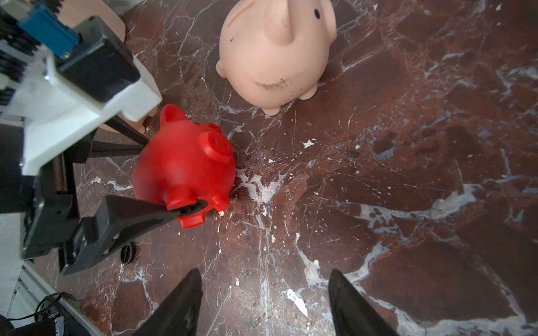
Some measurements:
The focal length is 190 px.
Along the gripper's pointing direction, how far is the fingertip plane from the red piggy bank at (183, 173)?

Estimated 3.8 in.

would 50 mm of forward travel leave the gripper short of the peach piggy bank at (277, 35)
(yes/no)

yes

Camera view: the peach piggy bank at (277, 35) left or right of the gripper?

Right, that's it.

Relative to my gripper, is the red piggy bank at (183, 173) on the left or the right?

The red piggy bank at (183, 173)? left.

